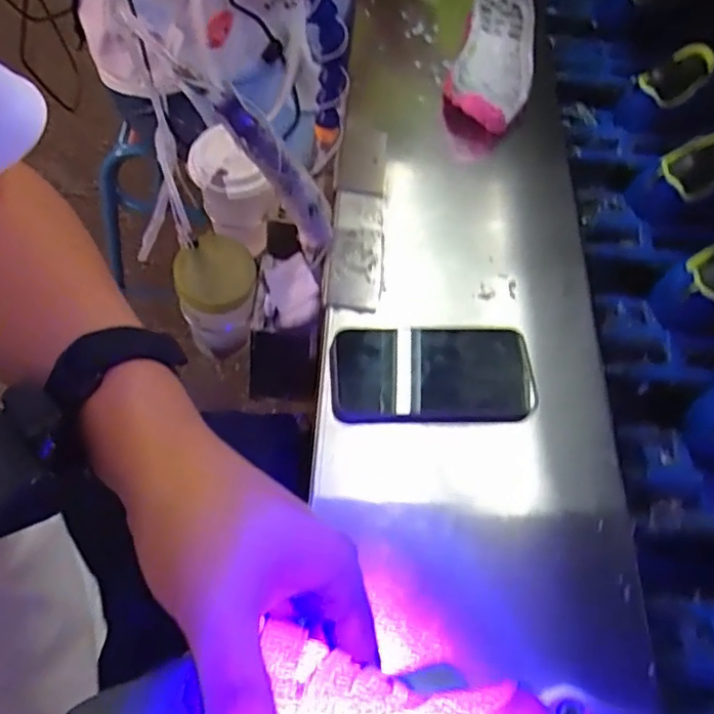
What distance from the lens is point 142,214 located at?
3.303ft

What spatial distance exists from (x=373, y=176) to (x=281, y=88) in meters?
0.30

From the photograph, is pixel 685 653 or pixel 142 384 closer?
pixel 142 384

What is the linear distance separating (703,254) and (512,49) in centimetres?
33.6

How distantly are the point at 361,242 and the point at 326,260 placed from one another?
0.04 meters

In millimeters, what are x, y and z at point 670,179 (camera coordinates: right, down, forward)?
(326, -185, 633)

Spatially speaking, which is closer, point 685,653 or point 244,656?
point 244,656

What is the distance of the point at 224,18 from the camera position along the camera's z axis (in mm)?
689

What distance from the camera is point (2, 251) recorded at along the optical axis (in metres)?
0.31

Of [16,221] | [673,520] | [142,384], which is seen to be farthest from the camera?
[673,520]

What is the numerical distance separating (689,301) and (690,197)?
0.15 m

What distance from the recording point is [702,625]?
1.563 feet

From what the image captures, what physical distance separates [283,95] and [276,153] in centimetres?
40.7

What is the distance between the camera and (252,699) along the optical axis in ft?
0.65

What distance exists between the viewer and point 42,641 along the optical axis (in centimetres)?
36.4

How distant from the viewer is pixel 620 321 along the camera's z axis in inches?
24.16

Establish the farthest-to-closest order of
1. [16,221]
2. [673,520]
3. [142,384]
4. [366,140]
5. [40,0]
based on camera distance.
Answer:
[40,0], [366,140], [673,520], [16,221], [142,384]

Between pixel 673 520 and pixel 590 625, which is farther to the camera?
pixel 673 520

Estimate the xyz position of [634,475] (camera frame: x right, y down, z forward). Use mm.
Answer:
(239, 102, 531)

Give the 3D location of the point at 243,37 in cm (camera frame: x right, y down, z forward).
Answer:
(-14.6, -40.9, 75.7)

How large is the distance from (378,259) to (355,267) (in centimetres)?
2.3

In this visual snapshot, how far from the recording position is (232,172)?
591 mm

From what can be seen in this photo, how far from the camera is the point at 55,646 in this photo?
369 mm
